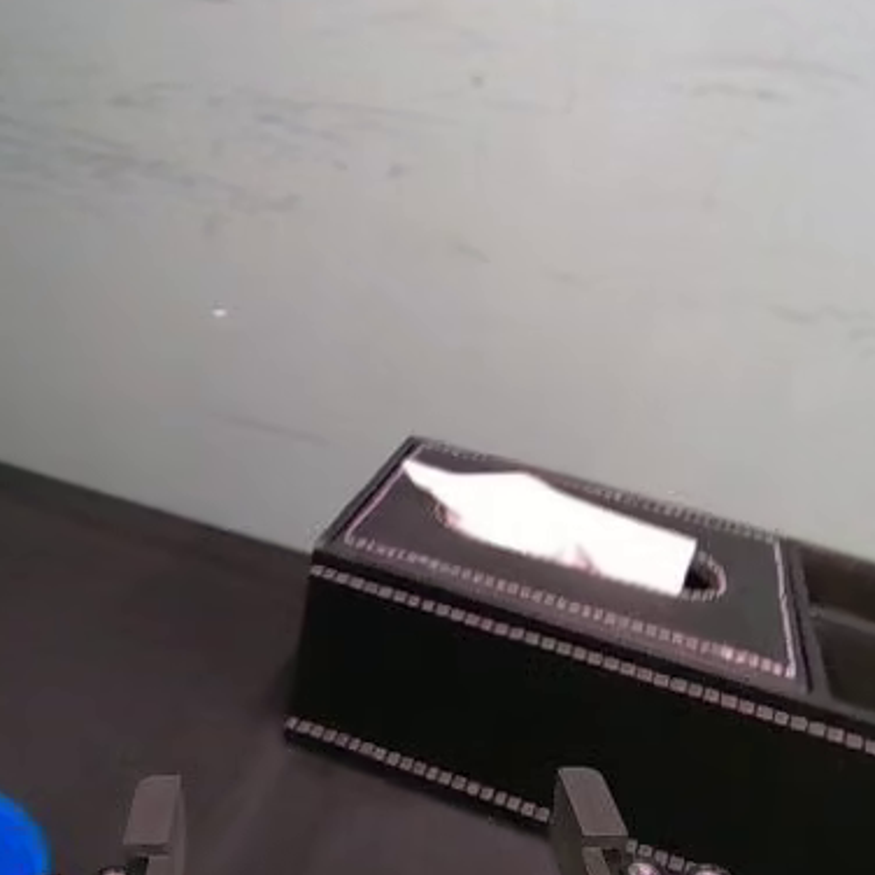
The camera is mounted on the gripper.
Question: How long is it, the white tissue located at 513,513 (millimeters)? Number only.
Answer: 113

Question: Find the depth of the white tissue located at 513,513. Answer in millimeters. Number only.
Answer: 367

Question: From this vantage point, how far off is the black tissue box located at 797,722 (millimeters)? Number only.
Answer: 291

